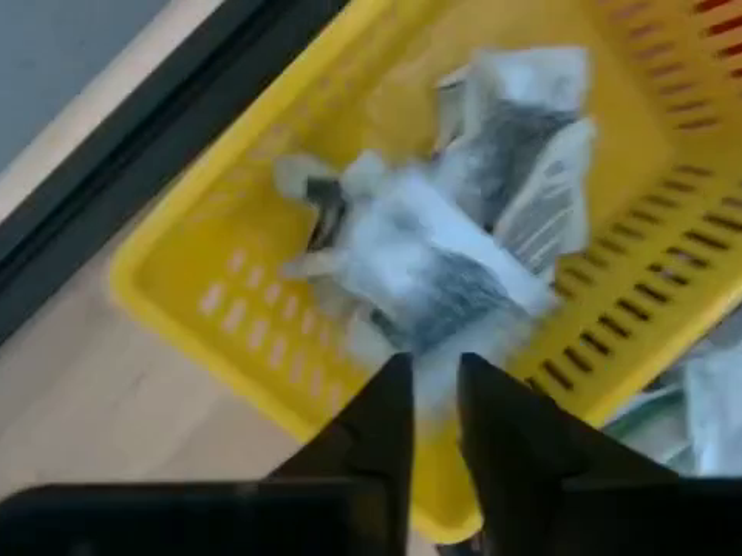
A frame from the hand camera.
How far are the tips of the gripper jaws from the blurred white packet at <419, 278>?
0.022m
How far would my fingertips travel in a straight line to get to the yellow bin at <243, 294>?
0.056m
